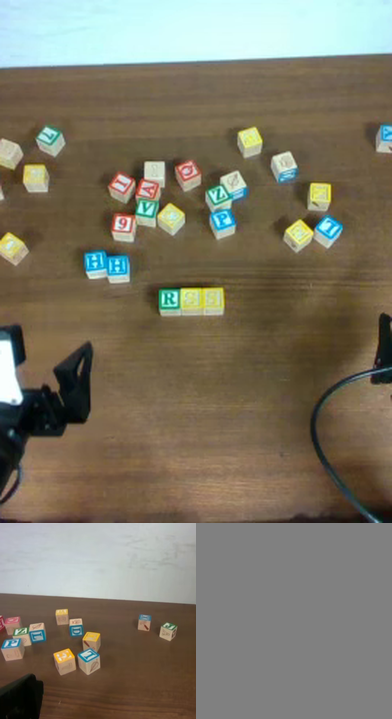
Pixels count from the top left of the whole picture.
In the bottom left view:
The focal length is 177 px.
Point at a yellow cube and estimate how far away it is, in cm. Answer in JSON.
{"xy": [64, 661], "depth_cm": 31.1}
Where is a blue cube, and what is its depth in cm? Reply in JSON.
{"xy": [88, 661], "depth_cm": 31.2}
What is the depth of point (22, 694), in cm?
7.6
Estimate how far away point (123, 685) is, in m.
0.307
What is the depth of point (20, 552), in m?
0.569
